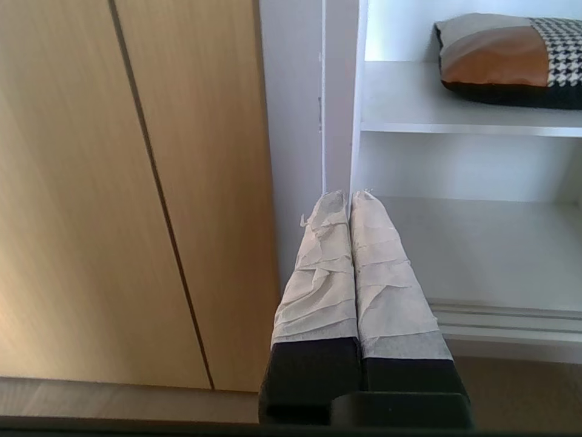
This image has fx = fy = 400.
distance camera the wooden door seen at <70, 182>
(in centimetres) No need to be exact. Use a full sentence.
In this image, the depth of the wooden door seen at <70, 182> is roughly 61cm.
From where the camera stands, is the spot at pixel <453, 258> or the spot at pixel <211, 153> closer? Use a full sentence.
Between the spot at pixel <453, 258> and the spot at pixel <211, 153>, the one more in the foreground is the spot at pixel <211, 153>.
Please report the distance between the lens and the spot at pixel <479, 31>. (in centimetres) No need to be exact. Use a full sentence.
The spot at pixel <479, 31> lies at roughly 85cm from the camera.
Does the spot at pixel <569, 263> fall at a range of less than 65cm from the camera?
No.
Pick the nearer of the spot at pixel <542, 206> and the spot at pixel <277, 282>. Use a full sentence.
For the spot at pixel <542, 206> versus the spot at pixel <277, 282>, closer to the camera is the spot at pixel <277, 282>.
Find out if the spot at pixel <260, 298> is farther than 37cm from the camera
Yes.
